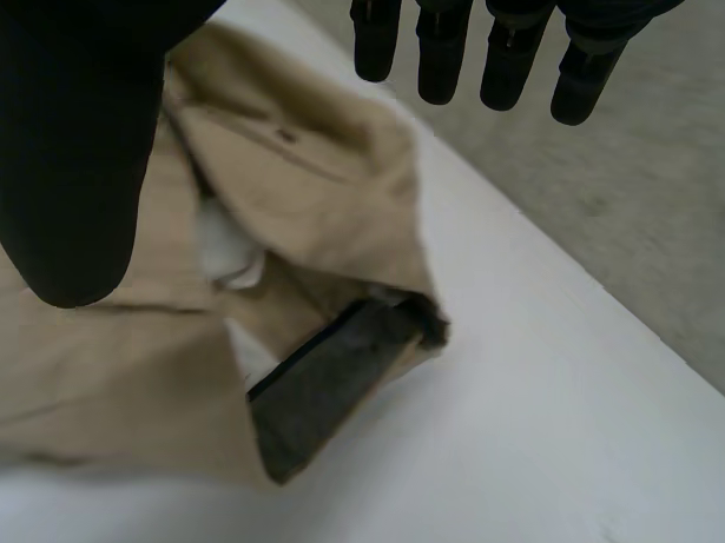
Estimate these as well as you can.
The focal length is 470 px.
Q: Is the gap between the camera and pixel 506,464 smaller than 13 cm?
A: nope
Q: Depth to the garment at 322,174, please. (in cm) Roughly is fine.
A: 31 cm
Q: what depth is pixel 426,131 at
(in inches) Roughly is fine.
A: 29 in
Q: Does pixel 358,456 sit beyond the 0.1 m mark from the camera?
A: yep
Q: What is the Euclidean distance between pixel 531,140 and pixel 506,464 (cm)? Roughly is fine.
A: 50 cm
